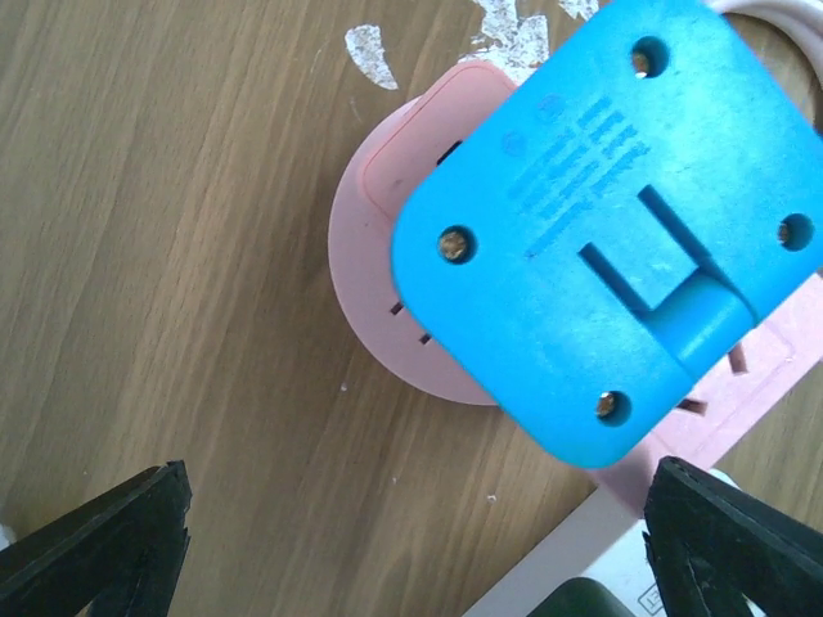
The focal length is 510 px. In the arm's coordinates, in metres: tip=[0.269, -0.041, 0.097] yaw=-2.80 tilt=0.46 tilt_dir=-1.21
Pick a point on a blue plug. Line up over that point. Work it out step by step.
Blue plug: pixel (605, 232)
Spot straight below the gripper: (415, 411)
Offset right in the image ≈ 0.030 m
Offset up in the image ≈ 0.047 m
Image right, in the arm's axes = (cos(yaw), sin(yaw)) = (cos(-2.80), sin(-2.80)) = (-0.942, -0.335)
Image up, in the arm's axes = (-sin(yaw), cos(yaw)) = (0.335, -0.942)
Move = offset right * image right + offset up * image up = 0.030 * (-0.942, -0.335) + 0.047 * (0.335, -0.942) = (-0.013, -0.054) m
New position = tip + move = (0.269, -0.041) + (-0.013, -0.054) = (0.256, -0.095) m
Length of the move = sqrt((-0.013)^2 + (-0.054)^2) = 0.056 m
Already lined up (within 0.02 m)? 0.056 >= 0.02, so no
